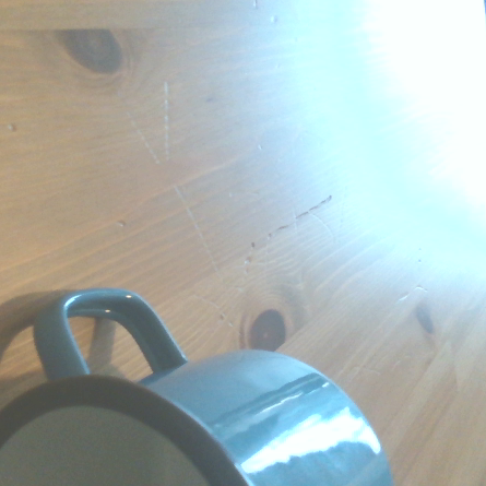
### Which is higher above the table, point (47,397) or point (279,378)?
point (279,378)

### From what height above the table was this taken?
145 mm

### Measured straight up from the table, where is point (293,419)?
69 mm

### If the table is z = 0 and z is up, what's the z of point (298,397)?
66 mm

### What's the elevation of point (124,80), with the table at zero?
0 mm

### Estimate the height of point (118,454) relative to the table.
52 mm

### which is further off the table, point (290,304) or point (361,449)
point (361,449)

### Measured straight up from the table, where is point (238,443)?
70 mm

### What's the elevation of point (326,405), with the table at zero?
69 mm

